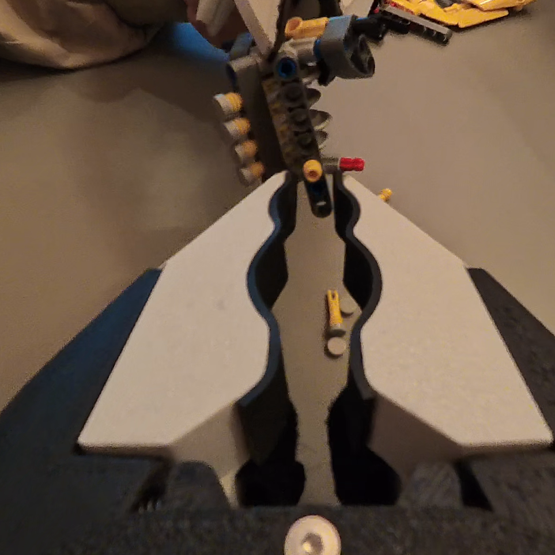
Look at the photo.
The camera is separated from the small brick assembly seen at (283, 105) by 5.4 in.
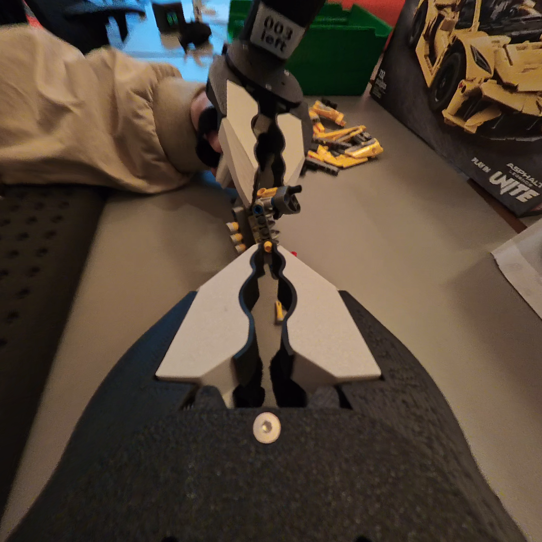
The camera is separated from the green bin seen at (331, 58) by 16.7 in.
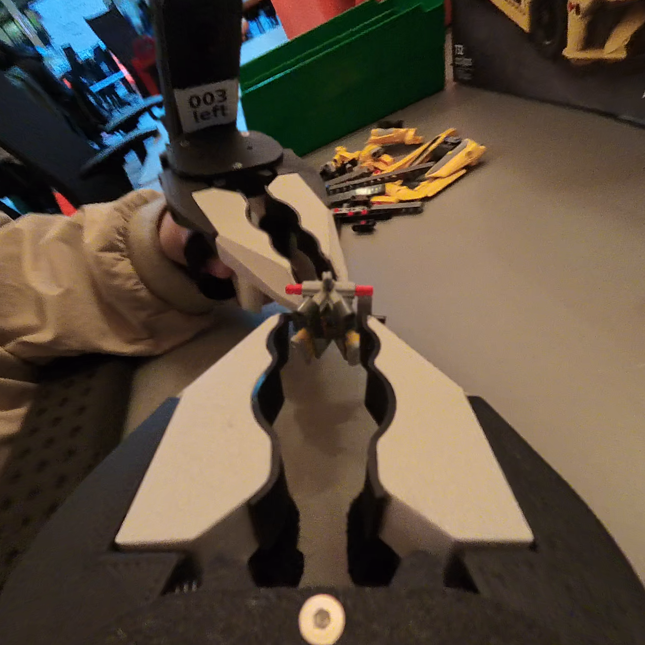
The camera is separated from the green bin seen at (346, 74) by 20.7 in.
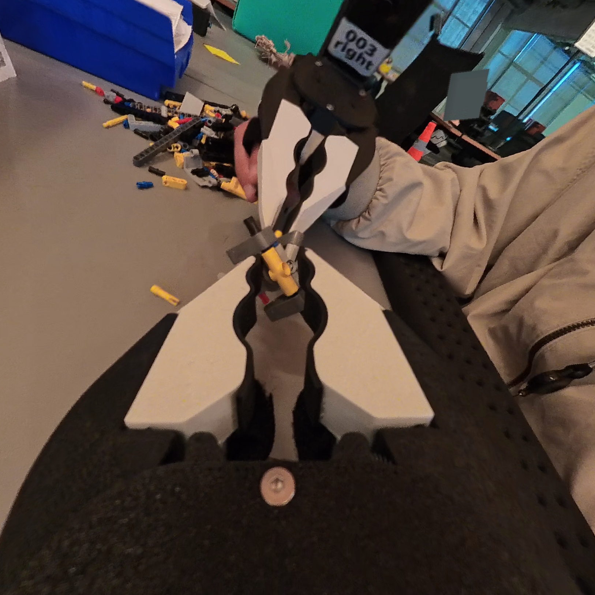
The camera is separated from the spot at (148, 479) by 2.0 in.
